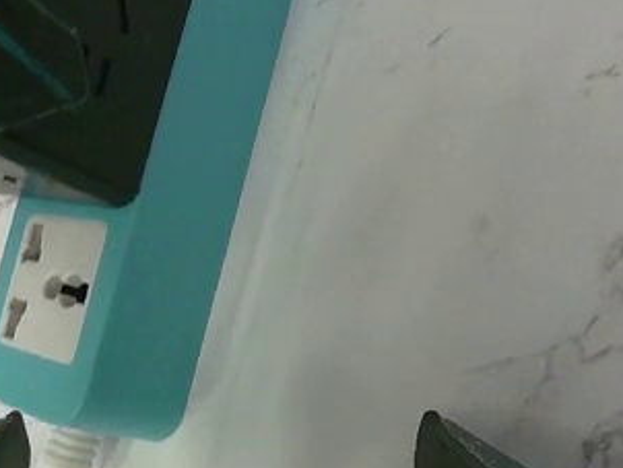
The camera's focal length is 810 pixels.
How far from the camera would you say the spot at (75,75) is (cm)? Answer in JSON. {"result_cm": 14.8}
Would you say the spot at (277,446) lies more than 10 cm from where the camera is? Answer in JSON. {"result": true}
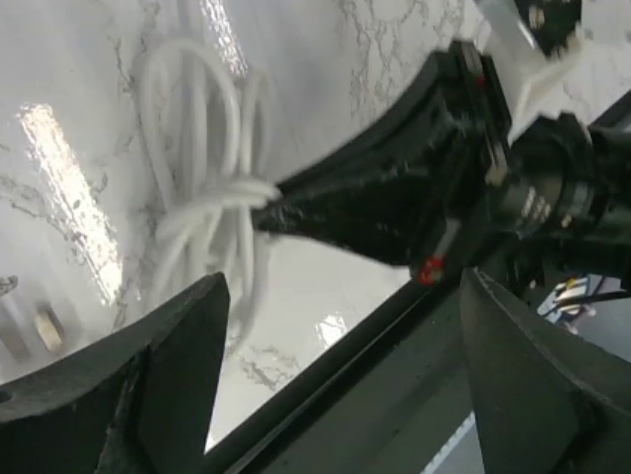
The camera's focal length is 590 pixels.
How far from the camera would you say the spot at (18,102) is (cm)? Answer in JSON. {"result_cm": 24.7}
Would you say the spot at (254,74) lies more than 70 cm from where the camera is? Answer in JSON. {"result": false}
